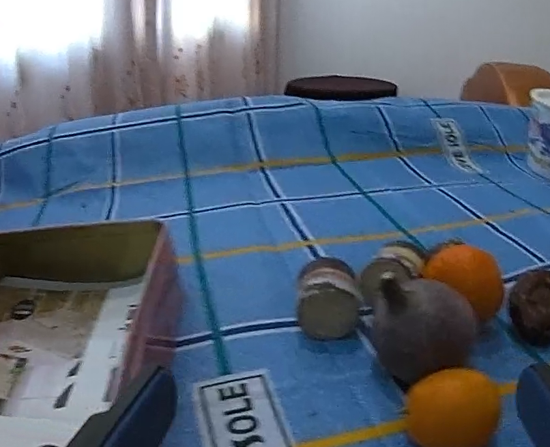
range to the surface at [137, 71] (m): 1.35
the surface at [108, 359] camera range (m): 0.20
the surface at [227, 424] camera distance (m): 0.16
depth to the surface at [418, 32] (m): 2.22
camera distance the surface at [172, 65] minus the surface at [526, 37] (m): -0.36
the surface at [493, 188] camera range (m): 0.39
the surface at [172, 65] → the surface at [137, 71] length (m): 0.31
